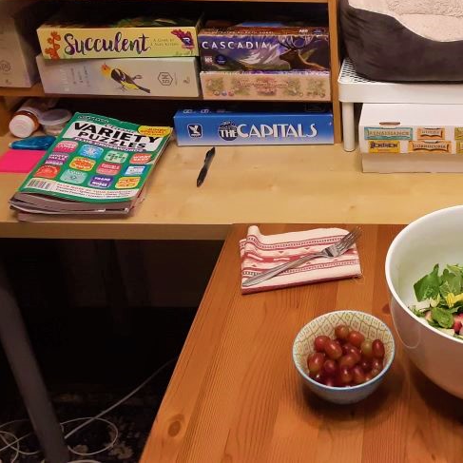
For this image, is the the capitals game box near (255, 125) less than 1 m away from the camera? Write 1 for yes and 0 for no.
0
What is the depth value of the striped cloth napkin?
Approx. 1.56 m
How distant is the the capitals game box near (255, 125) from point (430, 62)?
Approx. 0.34 m
